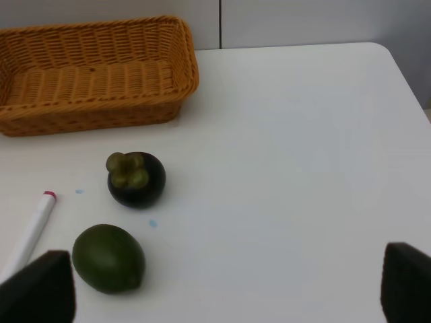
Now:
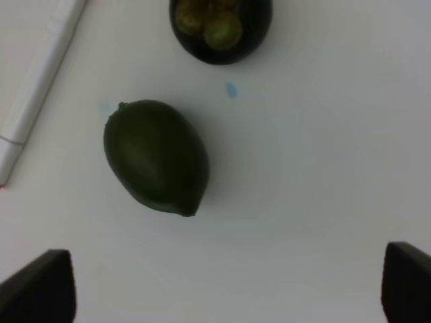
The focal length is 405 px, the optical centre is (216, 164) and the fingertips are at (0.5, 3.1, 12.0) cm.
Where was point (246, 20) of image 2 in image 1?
[150, 171]
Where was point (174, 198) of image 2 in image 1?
[126, 277]
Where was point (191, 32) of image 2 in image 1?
[121, 185]
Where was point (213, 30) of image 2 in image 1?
[133, 178]
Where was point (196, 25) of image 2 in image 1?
[123, 180]
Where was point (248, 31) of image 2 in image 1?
[152, 177]
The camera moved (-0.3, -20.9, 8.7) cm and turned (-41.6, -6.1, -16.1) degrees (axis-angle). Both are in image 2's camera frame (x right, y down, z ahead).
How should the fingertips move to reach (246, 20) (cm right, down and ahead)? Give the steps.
In image 1: (150, 171)
Lens distortion: small
Without the rotation = (150, 171) rotated by (41.6, 6.1, 16.1) degrees = (234, -197)
Parallax in y = -197 - 20 = -217 px
Pixels from centre = -197 - 164 = -361 px
Depth = (focal length * move down - pixels from centre * move ahead) / parallax = (405 * (-20.9) - (-361) * 8.7) / (-217) = (-8464.5 - (-3140.7)) / (-217) = -5323.8 / (-217) = 24.5 cm
Right of the camera = (x - centre x) * depth / focal length = (246 - 216) * 24.5 / 405 = 1.8 cm
Down from the camera = (y - centre y) * depth / focal length = (20 - 164) * 24.5 / 405 = -8.7 cm
Offset = (right, down, depth) - fingertips = (1.8, -8.7, 24.5) - (0.5, 3.1, 12.0) = (1.3, -11.8, 12.5) cm
Is that point where the fingertips would close? no
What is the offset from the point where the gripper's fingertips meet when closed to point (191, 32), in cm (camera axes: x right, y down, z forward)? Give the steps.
In image 1: (121, 185)
Lens distortion: small
Without the rotation = (121, 185) rotated by (41.6, 6.1, 16.1) degrees = (194, -185)
Parallax in y = -185 - 32 = -217 px
Pixels from centre = -185 - 164 = -349 px
Depth = (focal length * move down - pixels from centre * move ahead) / parallax = (405 * (-20.9) - (-349) * 8.7) / (-217) = (-8464.5 - (-3036.3)) / (-217) = -5428.2 / (-217) = 25.0 cm
Right of the camera = (x - centre x) * depth / focal length = (191 - 216) * 25.0 / 405 = -1.5 cm
Down from the camera = (y - centre y) * depth / focal length = (32 - 164) * 25.0 / 405 = -8.1 cm
Offset = (right, down, depth) - fingertips = (-1.5, -8.1, 25.0) - (0.5, 3.1, 12.0) = (-2.0, -11.2, 13.0) cm
Is that point where the fingertips would close? no
